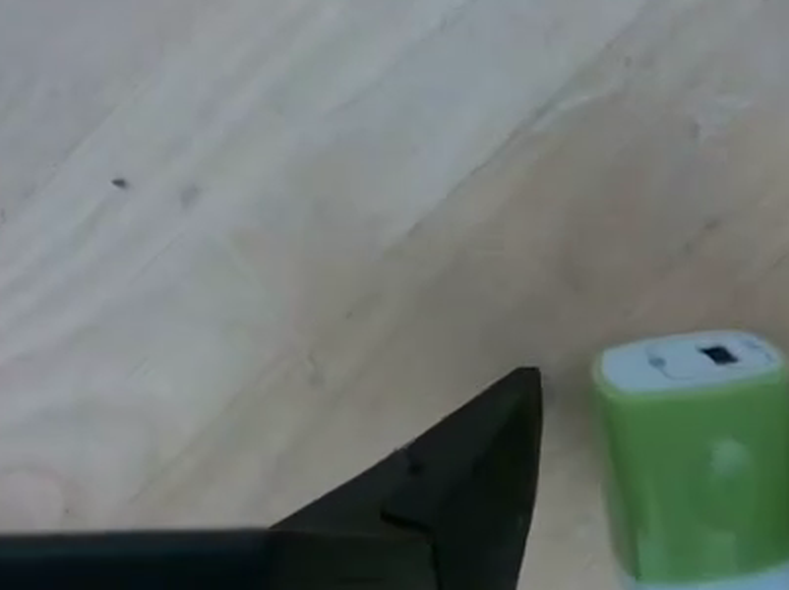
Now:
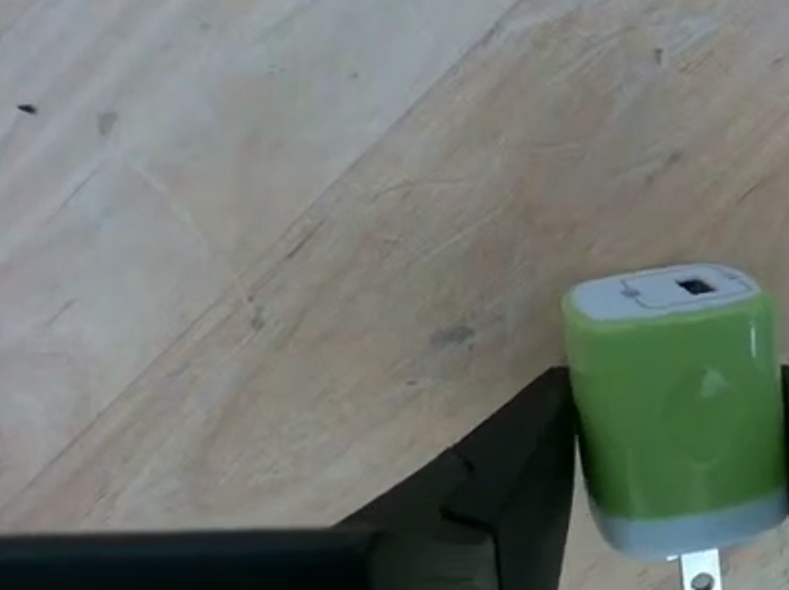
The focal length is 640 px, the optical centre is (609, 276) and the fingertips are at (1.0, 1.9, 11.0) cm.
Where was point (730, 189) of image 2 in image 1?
[765, 255]
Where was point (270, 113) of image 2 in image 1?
[336, 184]
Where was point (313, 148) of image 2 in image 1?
[373, 217]
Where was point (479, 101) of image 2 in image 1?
[527, 173]
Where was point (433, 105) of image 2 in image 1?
[485, 177]
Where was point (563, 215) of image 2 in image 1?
[606, 279]
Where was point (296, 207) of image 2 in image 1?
[355, 272]
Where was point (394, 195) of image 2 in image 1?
[446, 261]
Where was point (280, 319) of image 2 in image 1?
[338, 377]
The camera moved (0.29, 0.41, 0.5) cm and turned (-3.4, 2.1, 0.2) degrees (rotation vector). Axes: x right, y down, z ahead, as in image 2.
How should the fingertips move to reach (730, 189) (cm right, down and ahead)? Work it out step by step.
Same point in image 1: (765, 255)
Lens distortion: small
With the camera's turn undone = (765, 255) rotated by (3.4, -2.1, -0.2) degrees = (741, 217)
Shift in y = 217 - 189 = 28 px
Pixels from centre = 217 - 276 = -59 px
Depth = (focal length * move down - pixels from centre * move ahead) / shift = (640 * 0.41 - (-59) * 0.5) / 28 = (262.4 - (-29.5)) / 28 = 291.9 / 28 = 10.4 cm
Right of the camera = (x - centre x) * depth / focal length = (730 - 609) * 10.4 / 640 = 2.0 cm
Down from the camera = (y - centre y) * depth / focal length = (189 - 276) * 10.4 / 640 = -1.4 cm
From the fingertips = (right, down, depth) - fingertips = (2.0, -1.4, 10.4) - (1.0, 1.9, 11.0) = (1.0, -3.3, -0.6) cm
Is that point where the fingertips would close? no
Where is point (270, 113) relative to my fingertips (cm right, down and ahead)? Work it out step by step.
Same point in image 1: (336, 184)
Lens distortion: small
With the camera's turn undone = (336, 184) rotated by (3.4, -2.1, -0.2) degrees = (304, 144)
Shift in x = 304 - 270 = 34 px
Pixels from centre = 304 - 609 = -305 px
Depth = (focal length * move right - pixels from centre * move ahead) / shift = (640 * 0.29 - (-305) * 0.5) / 34 = (185.6 - (-152.5)) / 34 = 338.1 / 34 = 9.9 cm
Right of the camera = (x - centre x) * depth / focal length = (270 - 609) * 9.9 / 640 = -5.2 cm
Down from the camera = (y - centre y) * depth / focal length = (113 - 276) * 9.9 / 640 = -2.5 cm
From the fingertips = (right, down, depth) - fingertips = (-5.2, -2.5, 9.9) - (1.0, 1.9, 11.0) = (-6.2, -4.4, -1.1) cm
Is that point where the fingertips would close? no
